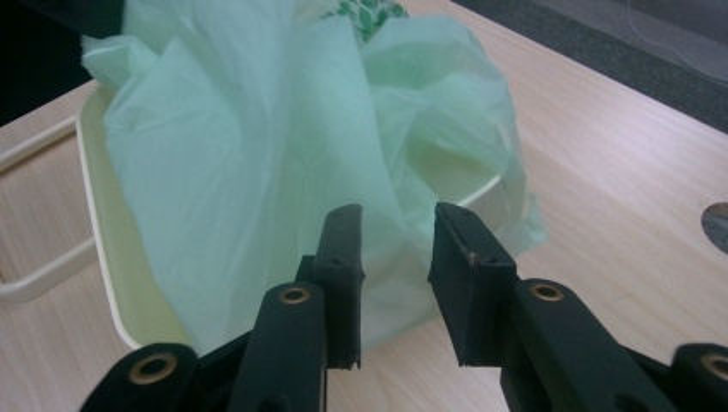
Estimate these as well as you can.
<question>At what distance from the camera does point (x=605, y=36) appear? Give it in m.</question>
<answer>1.35 m</answer>
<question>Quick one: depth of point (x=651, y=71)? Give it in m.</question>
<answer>1.24 m</answer>
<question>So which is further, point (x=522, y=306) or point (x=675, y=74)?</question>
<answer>Point (x=675, y=74)</answer>
